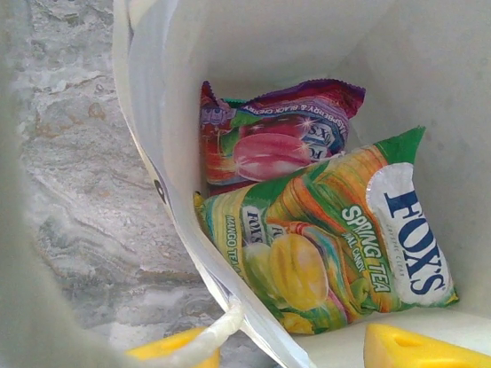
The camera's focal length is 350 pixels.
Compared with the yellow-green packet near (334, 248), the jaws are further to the left in the image.
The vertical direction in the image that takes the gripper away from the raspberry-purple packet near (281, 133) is down.
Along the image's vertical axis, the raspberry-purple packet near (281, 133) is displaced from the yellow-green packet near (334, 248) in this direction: up.
